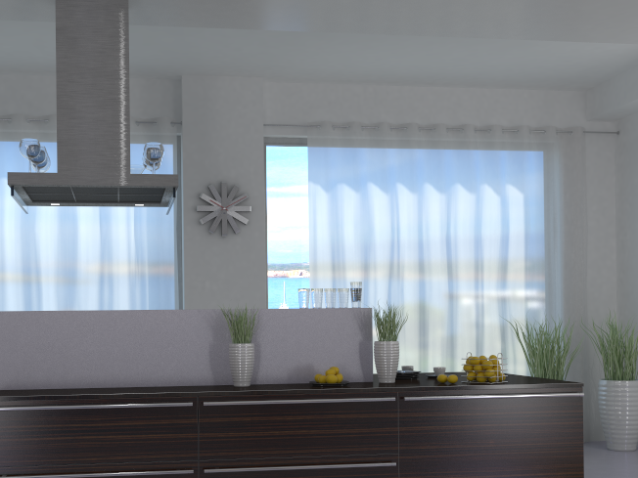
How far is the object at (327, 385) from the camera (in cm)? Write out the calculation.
Edges: (309, 384), (350, 383)
Real size ≈ 23.2 cm
Size in the image = √((350 - 309)² + (384 - 383)²) = 41 px
Focal length ≈ 870 px
Depth = focal length × real size / size in the image = 870 × 23.2 / 41 = 492.3 cm
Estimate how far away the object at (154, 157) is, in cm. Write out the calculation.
Edges: (153, 142), (153, 173)
Real size ≈ 19.0 cm
Size in the image = 173 - 142 = 31 px
Depth = focal length × real size / size in the image = 870 × 19.0 / 31 = 533.2 cm
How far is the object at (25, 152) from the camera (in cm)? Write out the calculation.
Edges: (32, 138), (29, 172)
Real size ≈ 20.4 cm
Size in the image = √((32 - 29)² + (172 - 138)²) = 34 px
Depth = focal length × real size / size in the image = 870 × 20.4 / 34 = 522.0 cm
